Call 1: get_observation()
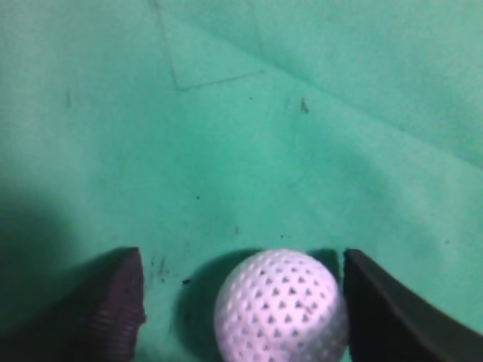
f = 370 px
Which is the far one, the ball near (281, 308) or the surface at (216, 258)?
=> the surface at (216, 258)
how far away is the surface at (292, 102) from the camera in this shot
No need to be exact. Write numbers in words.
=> one hundred thirty-five millimetres
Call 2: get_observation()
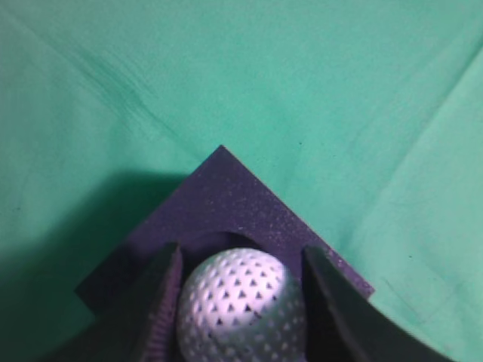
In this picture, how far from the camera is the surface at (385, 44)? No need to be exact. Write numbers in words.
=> two hundred fifty-four millimetres
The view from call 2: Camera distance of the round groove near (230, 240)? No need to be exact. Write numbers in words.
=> one hundred fifty-two millimetres
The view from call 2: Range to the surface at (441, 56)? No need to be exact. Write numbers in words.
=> two hundred forty-eight millimetres
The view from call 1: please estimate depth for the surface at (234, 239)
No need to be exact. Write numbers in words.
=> one hundred twenty-nine millimetres
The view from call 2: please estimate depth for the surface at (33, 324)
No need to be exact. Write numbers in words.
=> two hundred thirty-four millimetres
